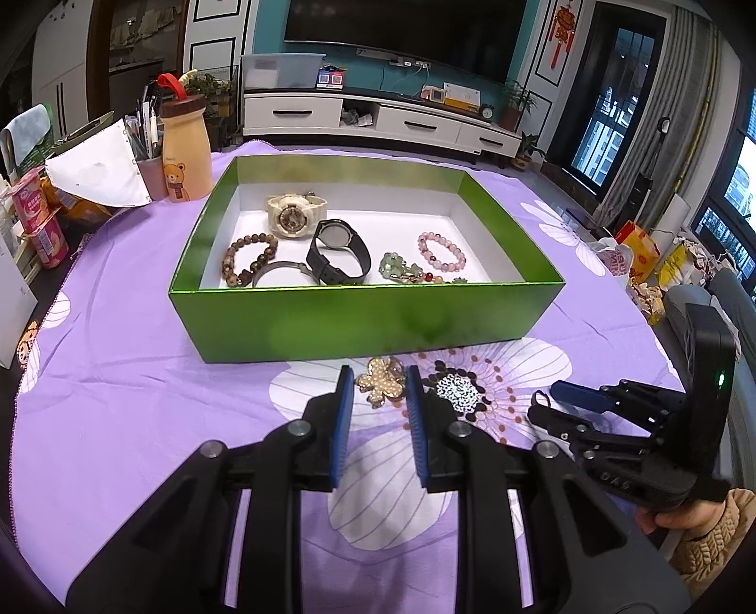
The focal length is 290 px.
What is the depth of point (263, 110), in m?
1.361
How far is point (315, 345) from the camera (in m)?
0.185
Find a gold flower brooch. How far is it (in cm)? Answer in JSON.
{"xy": [382, 380], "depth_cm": 19.8}
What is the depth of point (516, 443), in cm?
17.9
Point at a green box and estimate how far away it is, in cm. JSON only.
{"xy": [369, 321], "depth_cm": 17.7}
